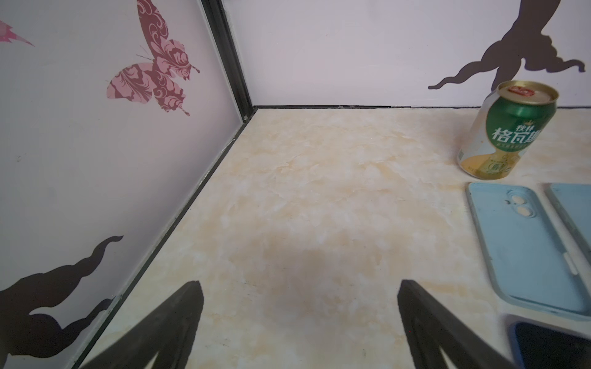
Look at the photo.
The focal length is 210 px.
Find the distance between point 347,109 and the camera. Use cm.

49.2 centimetres

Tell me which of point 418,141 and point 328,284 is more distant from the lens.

point 418,141

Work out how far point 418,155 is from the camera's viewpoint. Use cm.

35.8 centimetres

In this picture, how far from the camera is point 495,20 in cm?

37.2 centimetres

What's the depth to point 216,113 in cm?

50.1 centimetres

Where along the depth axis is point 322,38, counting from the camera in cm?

45.3 centimetres

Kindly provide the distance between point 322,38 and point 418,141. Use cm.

28.9 centimetres

